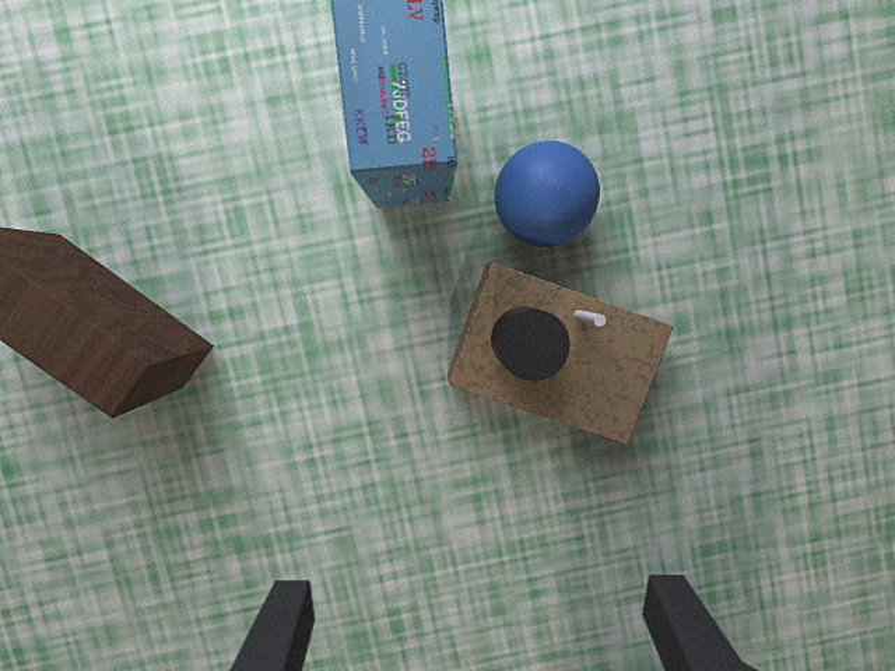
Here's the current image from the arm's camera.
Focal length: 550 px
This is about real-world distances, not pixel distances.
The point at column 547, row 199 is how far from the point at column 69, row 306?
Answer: 6.9 in
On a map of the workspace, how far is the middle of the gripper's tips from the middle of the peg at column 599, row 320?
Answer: 2.7 in
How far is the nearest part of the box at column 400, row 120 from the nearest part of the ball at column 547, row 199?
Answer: 0.7 in
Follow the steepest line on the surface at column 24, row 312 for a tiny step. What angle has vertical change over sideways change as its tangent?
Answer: 0°
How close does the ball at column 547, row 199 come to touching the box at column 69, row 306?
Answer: 5.5 in
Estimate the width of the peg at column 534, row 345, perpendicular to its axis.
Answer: 1.1 in
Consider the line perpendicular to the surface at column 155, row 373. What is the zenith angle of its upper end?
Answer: 90°
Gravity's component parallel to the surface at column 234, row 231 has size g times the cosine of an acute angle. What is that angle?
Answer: 90°
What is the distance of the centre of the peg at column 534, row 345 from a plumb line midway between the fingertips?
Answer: 1.8 in
